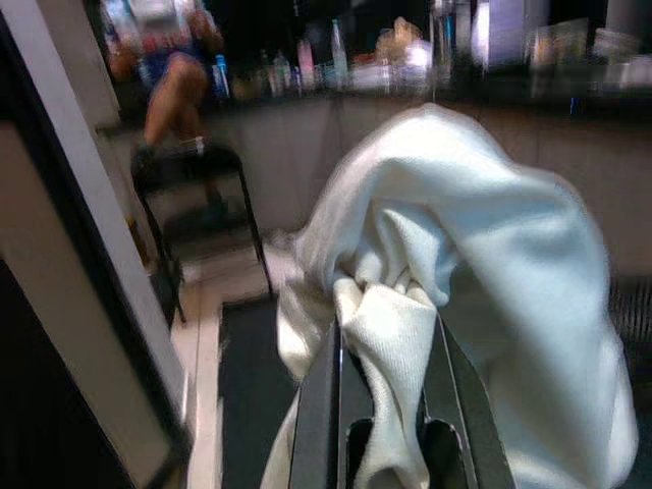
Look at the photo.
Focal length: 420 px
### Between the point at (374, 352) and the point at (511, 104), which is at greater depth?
The point at (511, 104)

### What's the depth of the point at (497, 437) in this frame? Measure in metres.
Approx. 0.065 meters

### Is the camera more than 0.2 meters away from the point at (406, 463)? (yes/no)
No

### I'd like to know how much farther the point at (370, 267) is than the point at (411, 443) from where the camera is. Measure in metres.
Approx. 0.025 meters

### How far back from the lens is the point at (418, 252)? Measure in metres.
Approx. 0.088 meters

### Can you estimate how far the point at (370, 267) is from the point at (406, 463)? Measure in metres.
Approx. 0.040 meters

